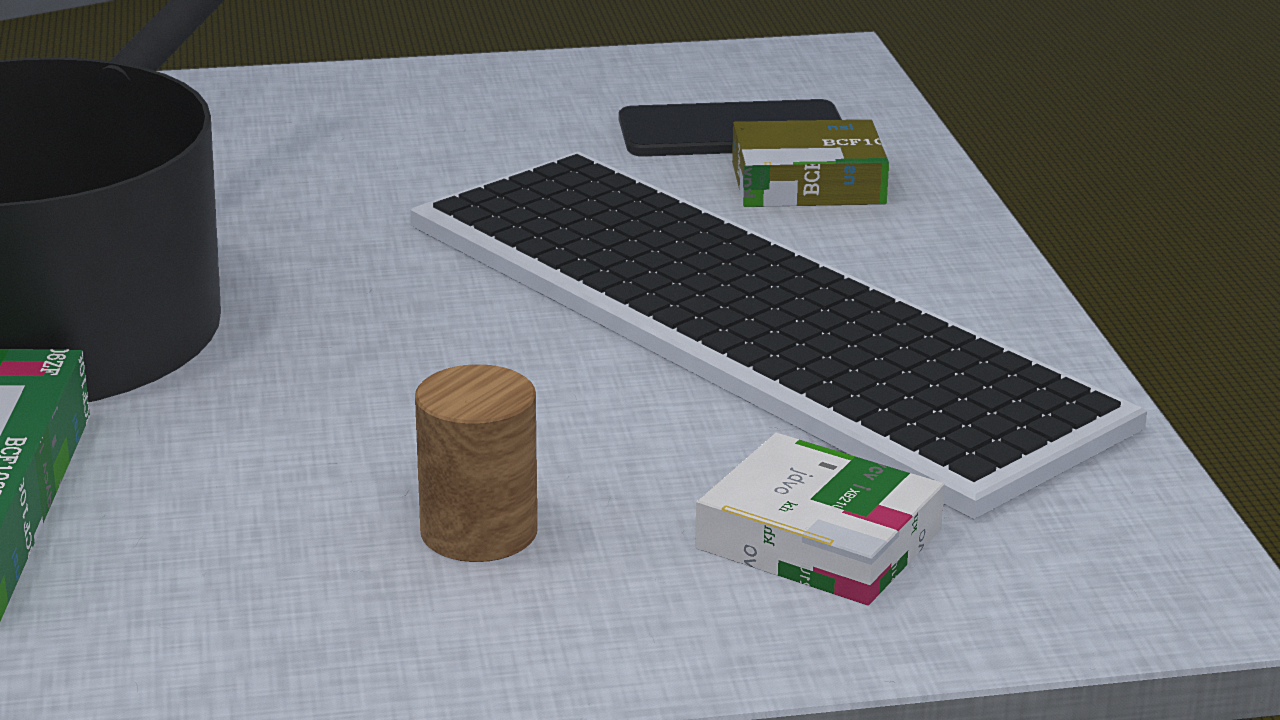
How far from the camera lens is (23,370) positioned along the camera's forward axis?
46.29 inches

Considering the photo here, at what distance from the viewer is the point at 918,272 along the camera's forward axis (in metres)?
1.370

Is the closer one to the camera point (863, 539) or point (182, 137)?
point (863, 539)

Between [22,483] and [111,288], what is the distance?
152 millimetres

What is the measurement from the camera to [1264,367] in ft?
8.770

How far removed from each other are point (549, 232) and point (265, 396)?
8.64 inches

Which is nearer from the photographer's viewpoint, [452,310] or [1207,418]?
[452,310]

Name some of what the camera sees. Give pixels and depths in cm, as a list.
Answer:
- phone [707,124]: 153.9 cm
- box [809,163]: 143.6 cm

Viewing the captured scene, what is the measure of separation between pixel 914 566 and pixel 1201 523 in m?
0.144

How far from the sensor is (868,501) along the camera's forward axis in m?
1.099

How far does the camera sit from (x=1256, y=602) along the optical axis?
1076 mm

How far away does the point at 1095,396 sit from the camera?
1208 millimetres

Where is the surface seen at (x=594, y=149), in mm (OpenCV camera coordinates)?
(-29, -133, 1523)

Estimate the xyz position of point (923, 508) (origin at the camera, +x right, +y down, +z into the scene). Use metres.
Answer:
(0.129, 0.068, 1.098)

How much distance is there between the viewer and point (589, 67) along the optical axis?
1649mm

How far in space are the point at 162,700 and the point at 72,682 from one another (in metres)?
0.042

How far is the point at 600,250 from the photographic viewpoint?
135.5 cm

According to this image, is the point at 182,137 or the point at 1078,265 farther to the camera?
the point at 1078,265
